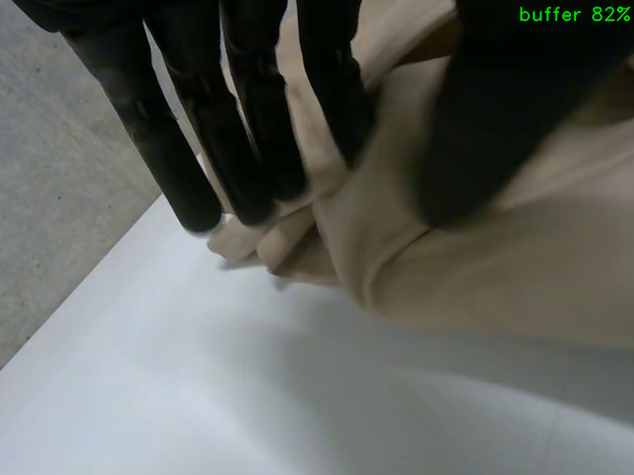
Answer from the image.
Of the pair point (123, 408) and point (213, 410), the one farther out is point (123, 408).
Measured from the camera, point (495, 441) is 12 centimetres away.
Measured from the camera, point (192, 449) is 19 centimetres away.
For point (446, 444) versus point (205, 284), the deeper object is point (205, 284).
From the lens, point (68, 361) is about 36 centimetres away.
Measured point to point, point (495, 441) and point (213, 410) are 13 centimetres apart.
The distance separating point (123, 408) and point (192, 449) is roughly 9 centimetres.
